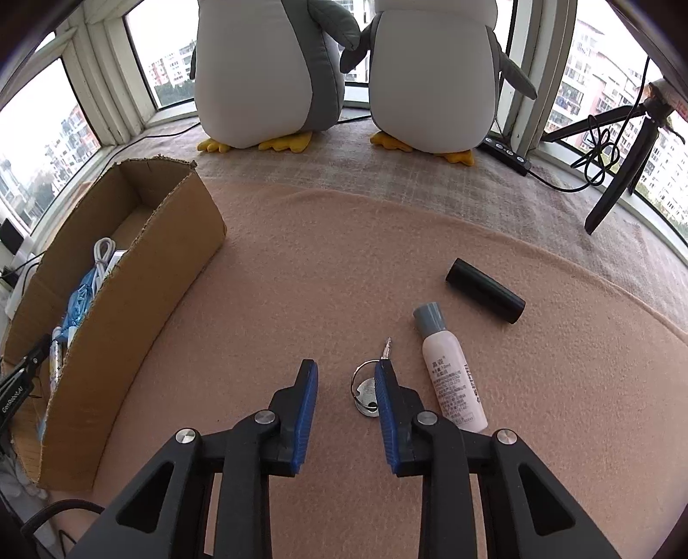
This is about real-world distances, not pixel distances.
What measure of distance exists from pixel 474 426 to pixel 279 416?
0.285ft

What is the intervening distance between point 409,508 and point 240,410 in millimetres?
105

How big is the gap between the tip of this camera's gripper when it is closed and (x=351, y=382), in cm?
0.9

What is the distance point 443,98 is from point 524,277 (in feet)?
0.518

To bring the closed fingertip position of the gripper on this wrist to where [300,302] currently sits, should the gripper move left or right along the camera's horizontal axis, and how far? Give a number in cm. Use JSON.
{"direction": "left", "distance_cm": 2.8}

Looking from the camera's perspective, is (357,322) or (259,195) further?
(259,195)

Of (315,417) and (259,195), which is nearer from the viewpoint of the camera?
(315,417)

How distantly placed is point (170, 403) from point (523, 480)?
0.586 ft

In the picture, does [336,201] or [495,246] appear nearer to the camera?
[495,246]

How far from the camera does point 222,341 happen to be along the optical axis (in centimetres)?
14.8

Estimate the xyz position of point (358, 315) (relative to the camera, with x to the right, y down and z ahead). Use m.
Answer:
(0.007, 0.009, 0.151)

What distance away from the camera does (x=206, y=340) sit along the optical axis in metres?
0.148

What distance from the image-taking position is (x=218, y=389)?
0.134 metres

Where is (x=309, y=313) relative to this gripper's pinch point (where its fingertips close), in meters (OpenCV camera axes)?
(-0.022, -0.028, 0.024)

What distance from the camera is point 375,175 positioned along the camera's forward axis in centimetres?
21.1

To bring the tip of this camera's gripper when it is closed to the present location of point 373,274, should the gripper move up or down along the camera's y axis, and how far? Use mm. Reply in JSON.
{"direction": "up", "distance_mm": 52}

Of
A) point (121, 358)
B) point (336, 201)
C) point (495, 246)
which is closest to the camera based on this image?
point (121, 358)

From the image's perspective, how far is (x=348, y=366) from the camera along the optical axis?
13.8cm

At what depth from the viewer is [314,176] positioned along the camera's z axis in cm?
21.5

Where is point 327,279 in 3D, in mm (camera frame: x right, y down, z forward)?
(-11, -12, 163)

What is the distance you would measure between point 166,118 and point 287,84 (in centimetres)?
36.9

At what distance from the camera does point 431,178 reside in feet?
0.684

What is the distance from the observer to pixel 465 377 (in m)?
0.113

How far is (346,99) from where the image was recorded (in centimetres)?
27.2

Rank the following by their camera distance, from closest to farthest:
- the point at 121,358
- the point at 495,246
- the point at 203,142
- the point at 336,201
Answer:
the point at 121,358
the point at 495,246
the point at 336,201
the point at 203,142

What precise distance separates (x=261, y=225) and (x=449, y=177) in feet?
0.550

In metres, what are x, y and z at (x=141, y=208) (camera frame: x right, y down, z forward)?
(-0.219, -0.097, 0.210)
